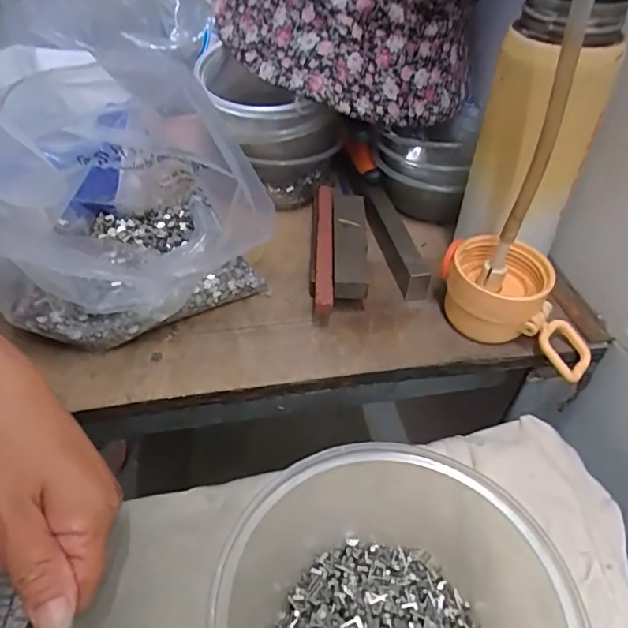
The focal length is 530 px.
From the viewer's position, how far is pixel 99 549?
0.755 ft

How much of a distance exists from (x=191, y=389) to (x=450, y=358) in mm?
169

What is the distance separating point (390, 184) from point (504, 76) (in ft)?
0.48

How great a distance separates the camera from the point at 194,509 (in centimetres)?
30.6

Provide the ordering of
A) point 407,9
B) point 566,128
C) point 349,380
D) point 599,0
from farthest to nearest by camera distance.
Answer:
point 407,9 → point 349,380 → point 566,128 → point 599,0

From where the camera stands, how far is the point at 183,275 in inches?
14.35

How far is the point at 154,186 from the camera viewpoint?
41.4 centimetres

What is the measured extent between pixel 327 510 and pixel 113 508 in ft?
0.36

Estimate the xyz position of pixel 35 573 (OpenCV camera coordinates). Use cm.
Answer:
(-11.3, 10.5, 21.2)

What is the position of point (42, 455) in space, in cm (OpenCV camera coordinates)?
(-11.5, 6.0, 22.4)

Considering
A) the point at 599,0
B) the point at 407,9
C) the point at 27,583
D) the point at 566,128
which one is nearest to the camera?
the point at 27,583

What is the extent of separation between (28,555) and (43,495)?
2.3 cm

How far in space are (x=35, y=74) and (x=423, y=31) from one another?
0.919 ft

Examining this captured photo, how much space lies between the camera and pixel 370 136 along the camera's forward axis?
0.42m

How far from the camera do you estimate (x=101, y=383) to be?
0.33 meters

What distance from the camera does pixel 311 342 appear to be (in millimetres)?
357

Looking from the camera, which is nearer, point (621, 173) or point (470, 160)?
point (621, 173)

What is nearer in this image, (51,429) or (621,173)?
(51,429)

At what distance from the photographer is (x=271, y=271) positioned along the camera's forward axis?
419mm

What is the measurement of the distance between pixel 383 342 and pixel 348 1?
23.8cm

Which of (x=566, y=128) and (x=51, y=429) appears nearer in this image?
(x=51, y=429)

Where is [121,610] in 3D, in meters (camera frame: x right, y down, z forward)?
(-0.097, 0.148, 0.263)

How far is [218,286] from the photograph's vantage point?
0.37 m
